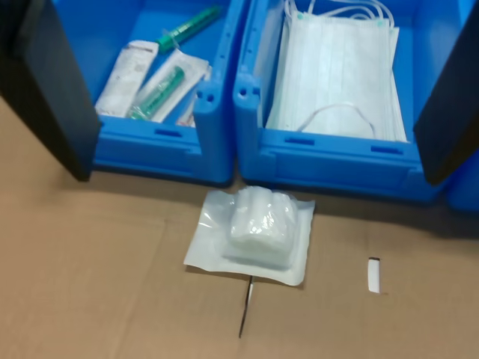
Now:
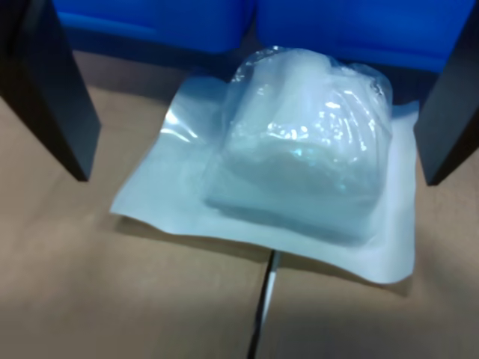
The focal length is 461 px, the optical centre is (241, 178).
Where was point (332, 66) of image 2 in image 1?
[271, 195]
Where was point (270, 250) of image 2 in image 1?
[250, 276]
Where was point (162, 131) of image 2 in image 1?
[199, 223]
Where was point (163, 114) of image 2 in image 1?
[198, 213]
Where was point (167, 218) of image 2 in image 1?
[207, 264]
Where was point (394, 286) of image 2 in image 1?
[297, 286]
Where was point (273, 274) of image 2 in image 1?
[252, 284]
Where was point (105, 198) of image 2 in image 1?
[179, 257]
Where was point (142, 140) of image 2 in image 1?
[190, 227]
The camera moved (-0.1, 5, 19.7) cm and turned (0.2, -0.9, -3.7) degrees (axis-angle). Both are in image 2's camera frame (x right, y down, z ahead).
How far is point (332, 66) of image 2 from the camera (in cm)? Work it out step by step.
In image 1: (271, 195)
Lens distortion: small
Corrected for the turn = (271, 195) rotated by (-0.2, 0.9, 3.7) degrees = (277, 199)
Shift in y = 199 − 66 = 133 px
Pixels from centre = 199 − 178 = 21 px
Depth = (focal length × move down − pixels from centre × move ahead) / shift = (461 × 5 − 21 × 19.7) / 133 = (2305 − 413.7) / 133 = 1891.3 / 133 = 14.2 cm
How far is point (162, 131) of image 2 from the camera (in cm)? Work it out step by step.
In image 1: (199, 223)
Lens distortion: small
Corrected for the turn = (199, 223) rotated by (-0.2, 0.9, 3.7) degrees = (203, 222)
Shift in y = 222 − 131 = 91 px
Pixels from centre = 222 − 178 = 44 px
Depth = (focal length × move down − pixels from centre × move ahead) / shift = (461 × 5 − 44 × 19.7) / 91 = (2305 − 866.8) / 91 = 1438.2 / 91 = 15.8 cm
